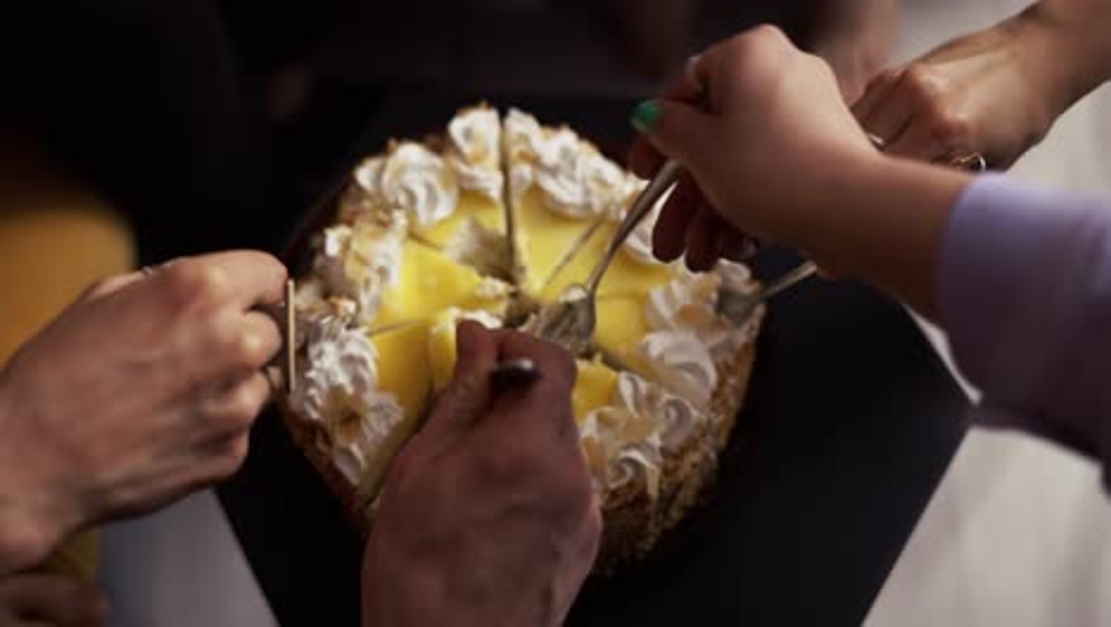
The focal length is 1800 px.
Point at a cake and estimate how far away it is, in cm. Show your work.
Pixel: (504, 271)
Edges: (314, 243), (741, 400)
Size in the image = sqrt((741 - 314)^2 + (400 - 243)^2) = 455 px
Real size ≈ 24.0 cm
Depth = focal length * real size / size in the image = 1800 * 24.0 / 455 = 94.9 cm
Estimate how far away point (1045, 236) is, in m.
0.644
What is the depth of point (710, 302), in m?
0.949
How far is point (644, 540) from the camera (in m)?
0.939
